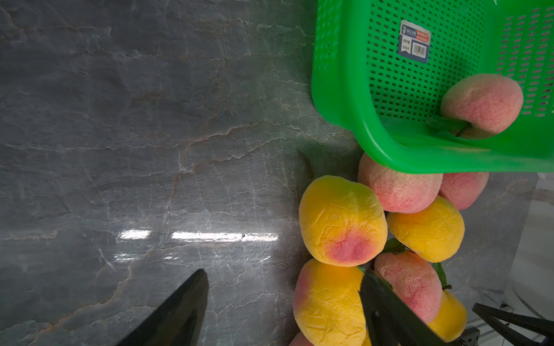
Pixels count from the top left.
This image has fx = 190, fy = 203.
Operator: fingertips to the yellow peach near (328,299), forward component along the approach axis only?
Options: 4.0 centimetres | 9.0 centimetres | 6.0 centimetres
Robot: 4.0 centimetres
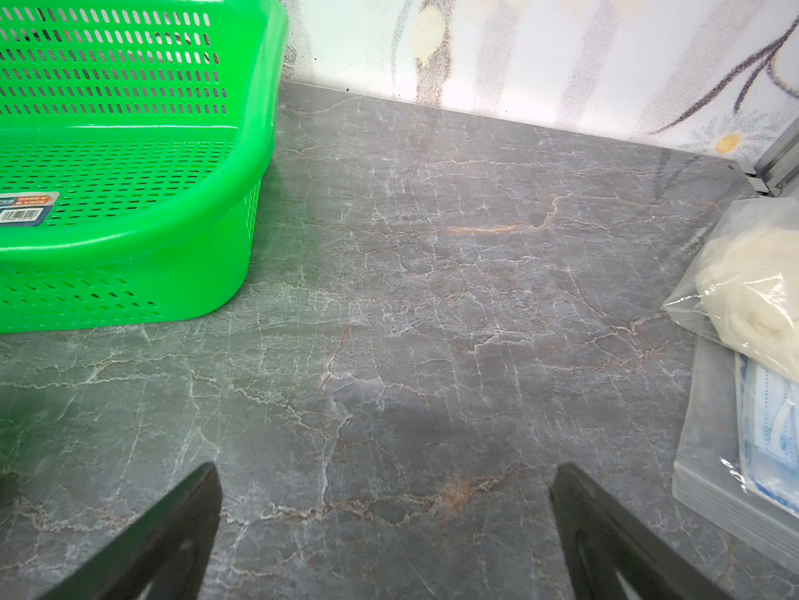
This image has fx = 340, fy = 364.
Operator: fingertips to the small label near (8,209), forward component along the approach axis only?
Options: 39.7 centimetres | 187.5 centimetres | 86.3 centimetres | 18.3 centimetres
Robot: 18.3 centimetres
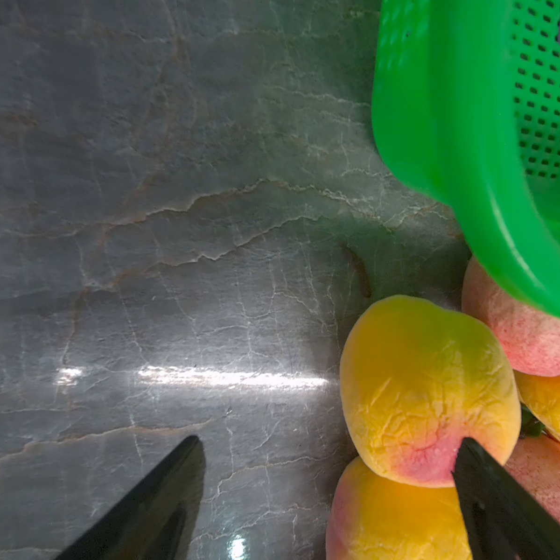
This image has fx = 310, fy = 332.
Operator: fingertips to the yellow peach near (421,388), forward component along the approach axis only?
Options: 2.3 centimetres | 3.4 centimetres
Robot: 2.3 centimetres
